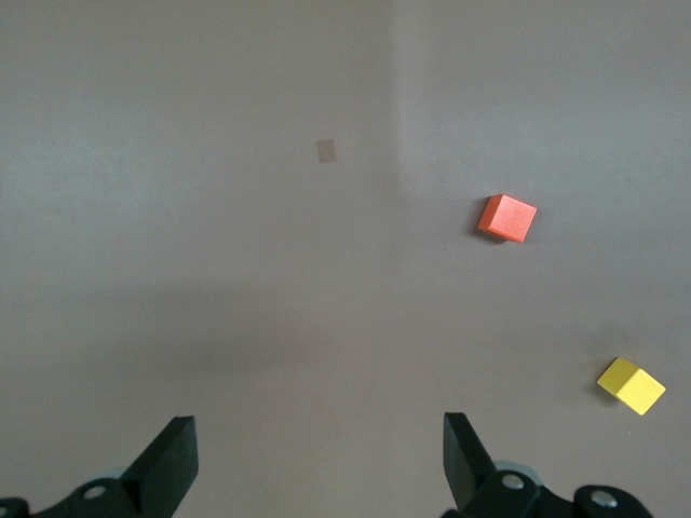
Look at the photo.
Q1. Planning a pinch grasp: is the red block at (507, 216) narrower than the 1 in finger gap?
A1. no

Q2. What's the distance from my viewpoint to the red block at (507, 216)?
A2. ~54.1 cm

